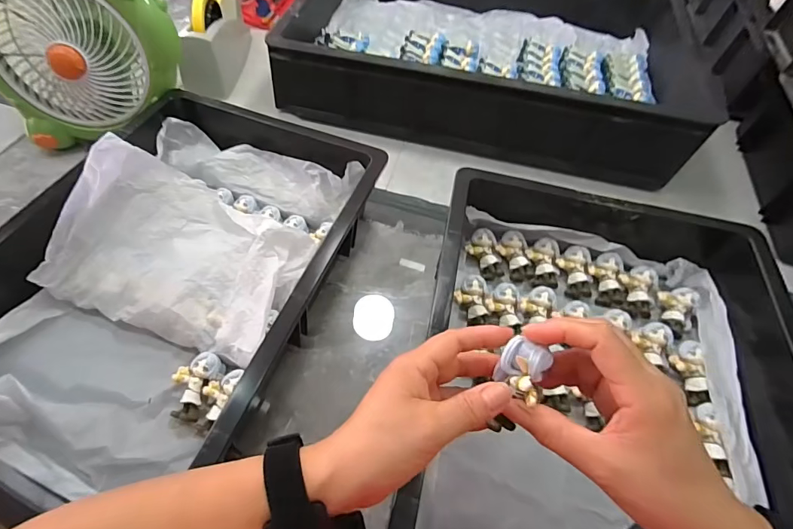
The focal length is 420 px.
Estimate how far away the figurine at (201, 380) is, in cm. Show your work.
Edges: (197, 354), (197, 422)
True span ~ 6.5 cm
Span in pixels = 422 - 354 = 68 px
Distance from the camera = focal length * true span / span in pixels = 420 * 6.5 / 68 = 40.1 cm
